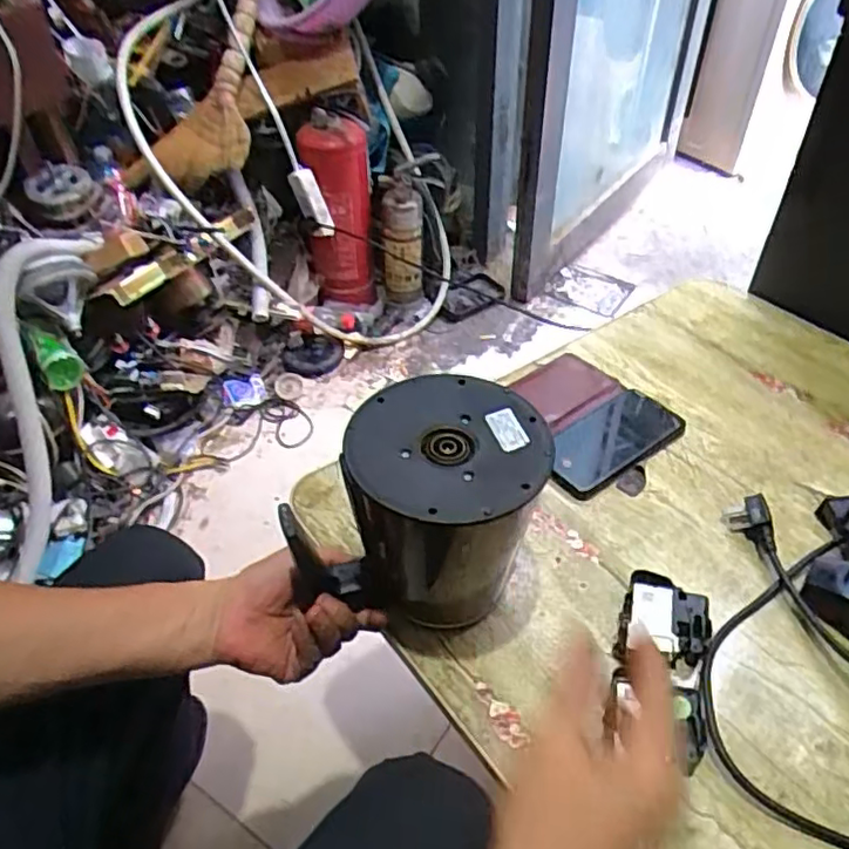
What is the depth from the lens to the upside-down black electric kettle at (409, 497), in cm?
54.7
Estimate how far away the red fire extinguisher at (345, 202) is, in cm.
148.6
